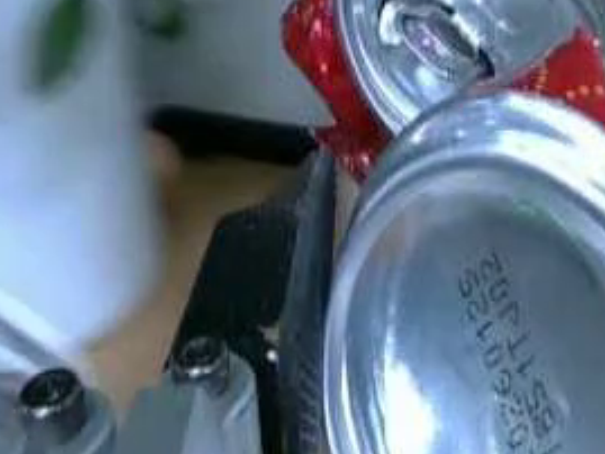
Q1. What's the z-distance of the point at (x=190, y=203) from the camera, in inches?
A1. 50.4

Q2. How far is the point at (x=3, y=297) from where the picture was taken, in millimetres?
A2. 990

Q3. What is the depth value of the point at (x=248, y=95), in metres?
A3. 1.338

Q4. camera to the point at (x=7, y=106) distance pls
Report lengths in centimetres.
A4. 90.7

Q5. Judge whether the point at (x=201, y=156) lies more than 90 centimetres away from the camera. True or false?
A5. true

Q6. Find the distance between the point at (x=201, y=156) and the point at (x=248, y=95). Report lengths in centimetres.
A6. 13.5

